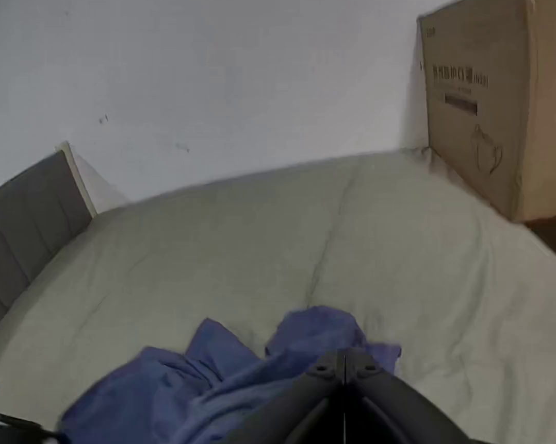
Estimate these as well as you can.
the spot at 387,28 range from camera: 0.801 metres.
the spot at 199,250 observed depth: 0.670 metres.
the spot at 307,127 camera distance: 1.013 metres.
the spot at 438,257 depth estimate: 0.438 metres.
